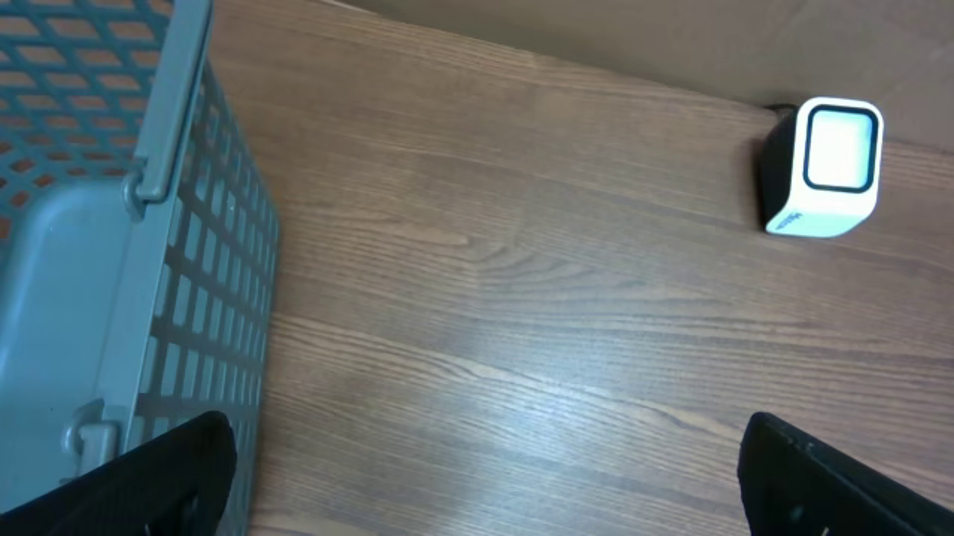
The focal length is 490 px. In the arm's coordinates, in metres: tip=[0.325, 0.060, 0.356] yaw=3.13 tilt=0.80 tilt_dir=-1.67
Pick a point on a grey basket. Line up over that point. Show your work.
Grey basket: at (140, 222)
Where the gripper would land: (442, 438)
Error right in the picture: about -0.139 m
Error up in the picture: about 0.087 m
Picture right, in the arm's axes = (cos(yaw), sin(yaw)) = (cos(3.13), sin(3.13)) = (-1.000, 0.012)
Picture up, in the arm's axes = (-sin(yaw), cos(yaw)) = (-0.012, -1.000)
Move = error right * picture right + error up * picture up = -0.139 * (-1.000, 0.012) + 0.087 * (-0.012, -1.000) = (0.138, -0.089) m
Target = tip + move = (0.325, 0.060) + (0.138, -0.089) = (0.463, -0.029) m
Length of the move = sqrt(0.138^2 + (-0.089)^2) = 0.164 m
Lined up before the move (within 0.02 m)? 0.164 >= 0.02, so no
